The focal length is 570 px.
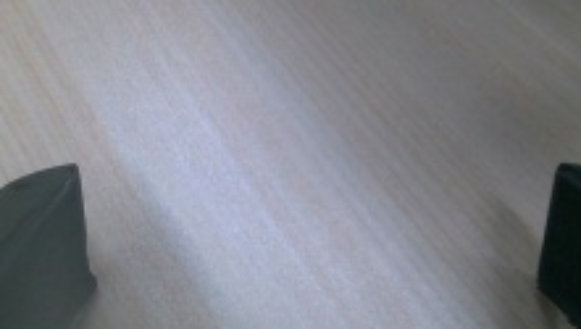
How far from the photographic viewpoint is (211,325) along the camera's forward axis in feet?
0.321

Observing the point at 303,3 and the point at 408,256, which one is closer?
the point at 408,256

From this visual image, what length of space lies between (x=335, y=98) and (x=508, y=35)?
0.142 ft

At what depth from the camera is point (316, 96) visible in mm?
121

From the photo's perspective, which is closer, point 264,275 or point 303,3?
point 264,275

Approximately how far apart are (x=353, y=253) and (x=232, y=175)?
0.028 meters

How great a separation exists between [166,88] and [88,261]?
0.042m

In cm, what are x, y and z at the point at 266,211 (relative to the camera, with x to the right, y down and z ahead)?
(-0.5, 0.9, 10.8)

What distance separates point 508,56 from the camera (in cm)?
12.8

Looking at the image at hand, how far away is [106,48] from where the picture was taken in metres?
0.126

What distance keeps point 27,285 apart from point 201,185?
0.151 feet

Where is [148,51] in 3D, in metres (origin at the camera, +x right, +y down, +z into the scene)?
(-0.032, -0.025, 0.126)

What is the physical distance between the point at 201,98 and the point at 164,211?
0.027 metres

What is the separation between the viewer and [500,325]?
0.099 meters

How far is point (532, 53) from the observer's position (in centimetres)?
12.8

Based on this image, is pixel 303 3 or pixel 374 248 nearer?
pixel 374 248

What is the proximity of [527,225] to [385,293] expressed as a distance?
30 mm

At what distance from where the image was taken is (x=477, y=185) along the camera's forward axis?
0.112 meters

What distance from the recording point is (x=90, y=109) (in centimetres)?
11.9

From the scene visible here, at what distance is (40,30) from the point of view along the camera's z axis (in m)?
0.129

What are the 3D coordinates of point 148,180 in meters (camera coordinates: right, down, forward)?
(-0.028, 0.003, 0.111)
